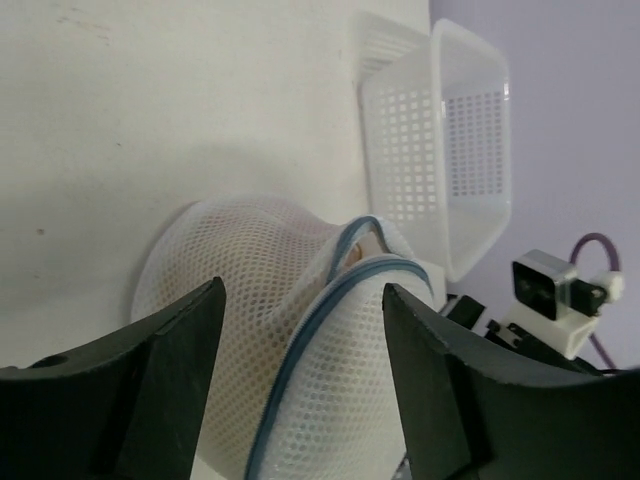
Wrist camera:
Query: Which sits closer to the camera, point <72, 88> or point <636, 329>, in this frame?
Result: Point <72, 88> is closest.
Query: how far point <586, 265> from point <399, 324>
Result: Roughly 65.2 centimeters in a straight line.
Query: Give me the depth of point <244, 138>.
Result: It's about 30.7 centimeters away.
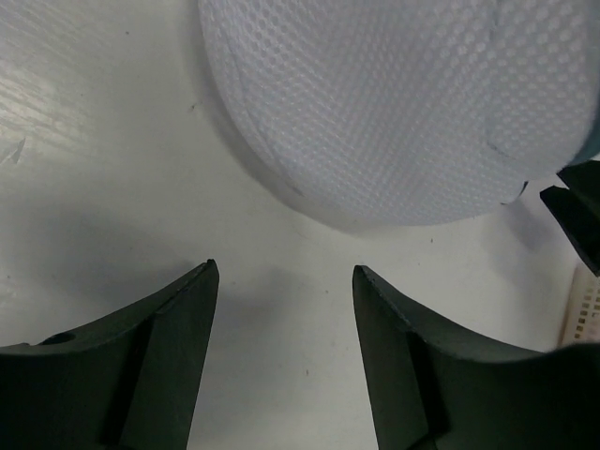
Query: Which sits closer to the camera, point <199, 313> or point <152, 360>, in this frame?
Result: Point <152, 360> is closest.
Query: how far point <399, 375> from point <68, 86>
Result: Roughly 15.3 centimeters in a straight line.
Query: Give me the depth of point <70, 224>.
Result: It's about 14.4 centimeters away.
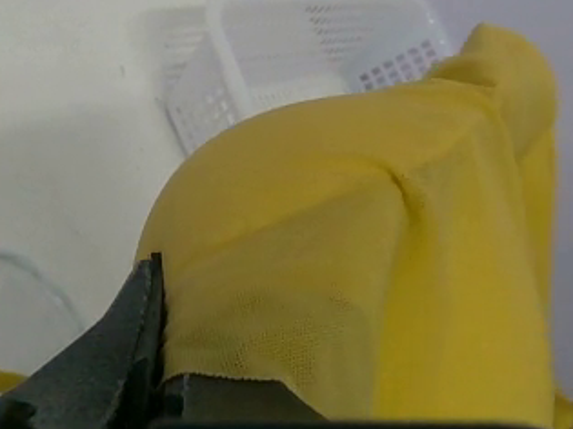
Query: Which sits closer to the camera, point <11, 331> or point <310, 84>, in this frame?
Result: Point <11, 331> is closest.
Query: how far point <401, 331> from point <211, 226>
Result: Roughly 4.5 centimeters in a straight line.
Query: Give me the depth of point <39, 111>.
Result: It's about 45.7 centimeters away.
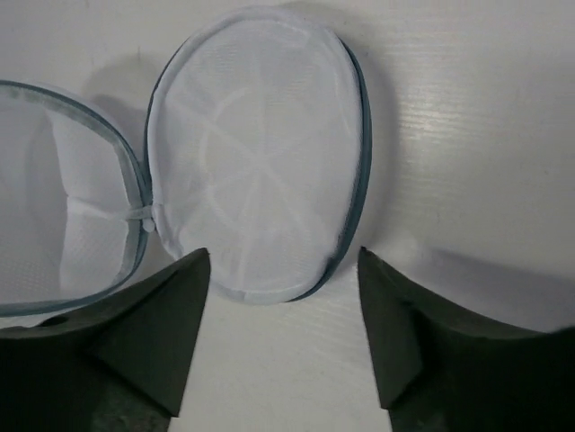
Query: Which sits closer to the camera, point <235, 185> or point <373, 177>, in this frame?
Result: Point <373, 177> is closest.
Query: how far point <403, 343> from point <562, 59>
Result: Roughly 13.1 centimeters in a straight line.
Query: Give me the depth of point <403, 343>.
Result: It's about 8.5 centimeters away.
